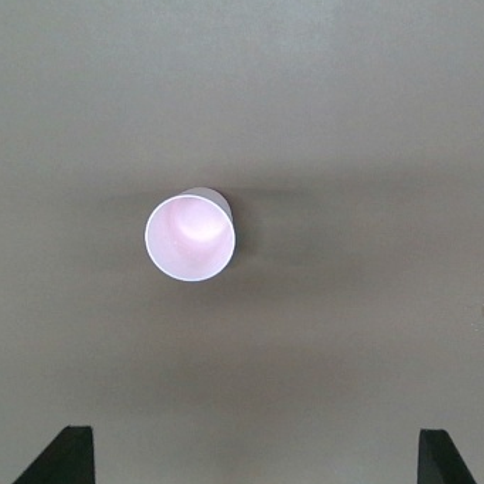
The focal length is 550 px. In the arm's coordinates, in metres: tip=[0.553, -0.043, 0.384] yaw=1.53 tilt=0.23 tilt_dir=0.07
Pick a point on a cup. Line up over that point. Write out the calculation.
Cup: at (192, 237)
Spot straight below the gripper: (272, 172)
Gap right in the image ≈ -0.081 m
Gap up in the image ≈ -0.062 m
Image right, in the arm's axes = (cos(yaw), sin(yaw)) = (cos(1.53), sin(1.53)) = (0.041, 0.999)
Image up, in the arm's axes = (-sin(yaw), cos(yaw)) = (-0.999, 0.041)
Move = gap right × image right + gap up × image up = -0.081 × (0.041, 0.999) + (-0.062) × (-0.999, 0.041) = (0.059, -0.083) m
New position = tip + move = (0.553, -0.043) + (0.059, -0.083) = (0.612, -0.126) m
Length of the move = √(0.059² + (-0.083)²) = 0.102 m
Lined up before moving (within 0.02 m)? 0.102 ≥ 0.02, so no
